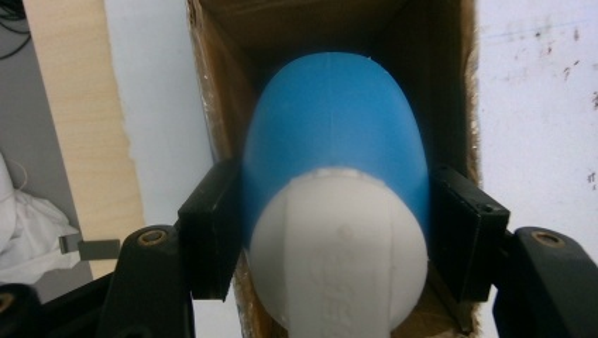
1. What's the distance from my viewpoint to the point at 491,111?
26.9 cm.
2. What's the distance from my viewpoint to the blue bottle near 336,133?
7.4 cm.
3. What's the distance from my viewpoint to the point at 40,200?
102.9 cm.
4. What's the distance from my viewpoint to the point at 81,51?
29.0 cm.
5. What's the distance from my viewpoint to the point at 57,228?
101.3 cm.
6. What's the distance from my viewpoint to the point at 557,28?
25.8 cm.
